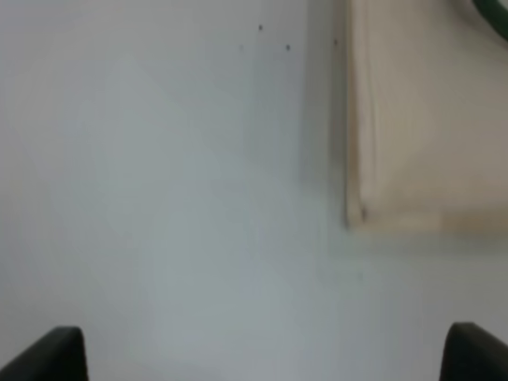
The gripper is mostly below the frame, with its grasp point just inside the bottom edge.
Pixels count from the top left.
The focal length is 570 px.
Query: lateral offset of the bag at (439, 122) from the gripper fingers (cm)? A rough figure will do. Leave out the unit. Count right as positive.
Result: 11
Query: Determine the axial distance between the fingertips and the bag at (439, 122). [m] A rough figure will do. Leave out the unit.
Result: 0.23
